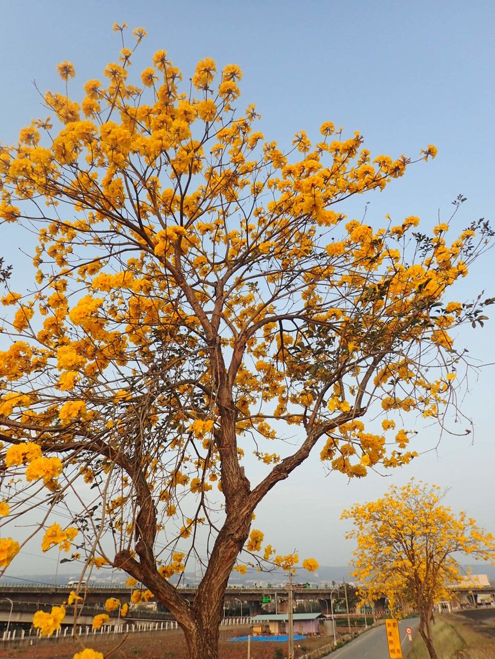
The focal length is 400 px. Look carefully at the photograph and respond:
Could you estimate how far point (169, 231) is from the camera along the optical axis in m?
2.88

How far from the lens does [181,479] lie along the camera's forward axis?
3.89m

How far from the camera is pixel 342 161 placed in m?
3.79

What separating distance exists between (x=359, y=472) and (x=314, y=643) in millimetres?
33601

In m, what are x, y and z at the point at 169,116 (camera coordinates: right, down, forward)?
(-0.68, -1.86, 3.49)

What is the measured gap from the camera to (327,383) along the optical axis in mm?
3254

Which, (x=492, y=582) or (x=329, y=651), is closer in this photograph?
(x=329, y=651)

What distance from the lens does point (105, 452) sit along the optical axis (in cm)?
258

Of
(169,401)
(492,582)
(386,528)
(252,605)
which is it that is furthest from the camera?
(492,582)

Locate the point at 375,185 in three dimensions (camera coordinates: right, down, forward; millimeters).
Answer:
(1241, -1397, 3887)

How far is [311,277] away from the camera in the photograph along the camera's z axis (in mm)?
4152

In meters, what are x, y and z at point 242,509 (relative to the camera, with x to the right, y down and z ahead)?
(-0.04, 1.22, 2.72)

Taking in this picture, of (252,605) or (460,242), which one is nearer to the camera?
(460,242)

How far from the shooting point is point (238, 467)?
117 inches

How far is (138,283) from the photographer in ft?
10.2

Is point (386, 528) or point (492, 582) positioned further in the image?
point (492, 582)

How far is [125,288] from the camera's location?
2.96 metres

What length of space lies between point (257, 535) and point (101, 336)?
2.02m

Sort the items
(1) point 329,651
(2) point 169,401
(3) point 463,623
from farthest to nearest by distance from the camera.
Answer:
(1) point 329,651
(3) point 463,623
(2) point 169,401

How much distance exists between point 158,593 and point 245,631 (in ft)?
128

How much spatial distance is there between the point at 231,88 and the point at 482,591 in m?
70.5

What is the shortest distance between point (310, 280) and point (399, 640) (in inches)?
530

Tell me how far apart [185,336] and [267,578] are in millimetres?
2053
